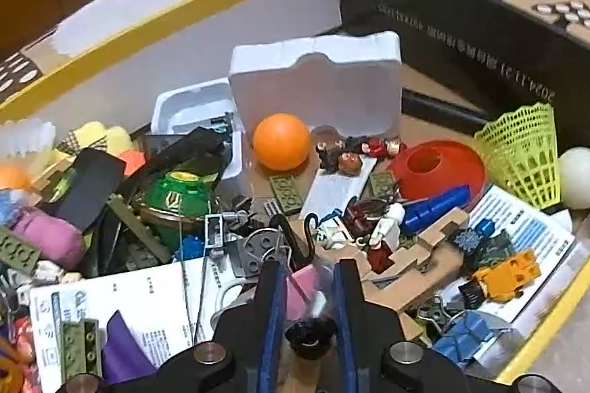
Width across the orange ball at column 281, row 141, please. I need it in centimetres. Looks like 3.8 centimetres.
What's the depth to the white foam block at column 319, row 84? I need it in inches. The camera is 10.5 inches from the white foam block at column 319, row 84.
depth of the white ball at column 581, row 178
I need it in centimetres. It's roughly 21.6 centimetres from the lens.
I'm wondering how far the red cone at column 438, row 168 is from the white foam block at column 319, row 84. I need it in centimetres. Roughly 9.3 centimetres in a straight line.
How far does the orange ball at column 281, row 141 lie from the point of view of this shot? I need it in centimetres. It's 26.9 centimetres away.
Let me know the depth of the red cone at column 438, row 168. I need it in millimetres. Roughly 235 millimetres.
